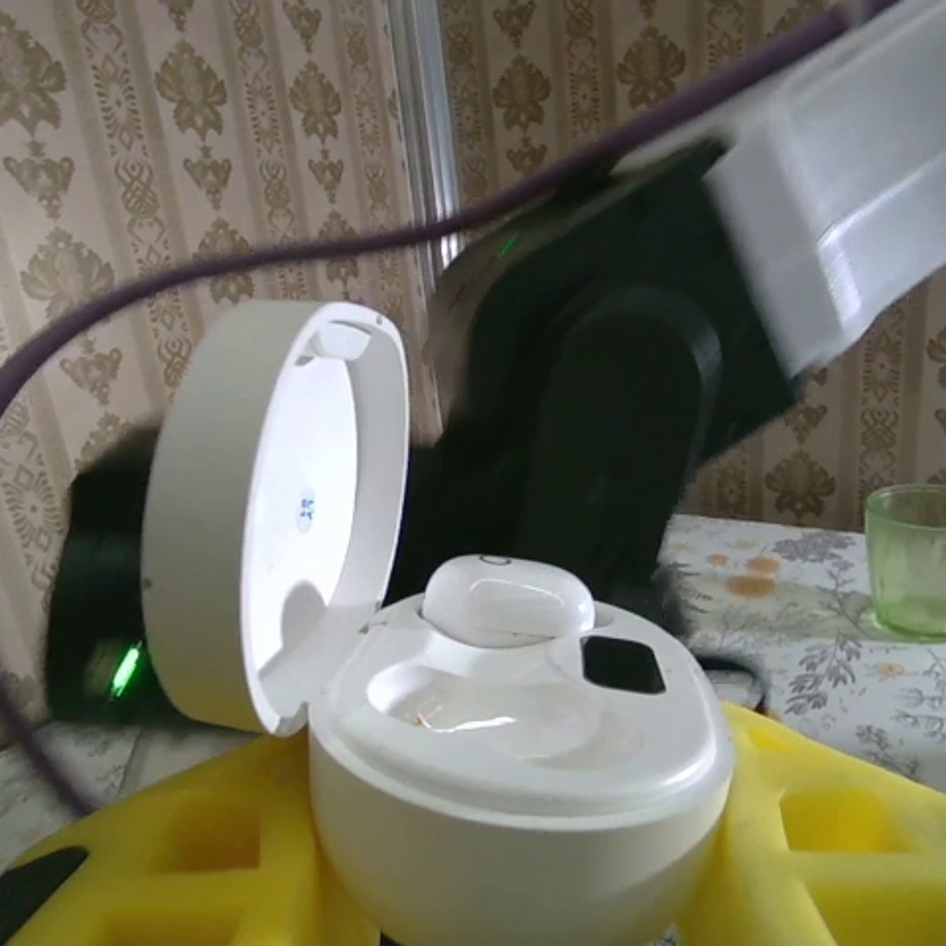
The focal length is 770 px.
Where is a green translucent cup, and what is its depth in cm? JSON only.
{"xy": [929, 558], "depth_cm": 49.6}
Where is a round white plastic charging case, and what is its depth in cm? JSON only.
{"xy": [525, 779], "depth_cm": 5.6}
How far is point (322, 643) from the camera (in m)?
0.084
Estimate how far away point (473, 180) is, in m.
0.856
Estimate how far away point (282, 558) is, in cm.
8.0
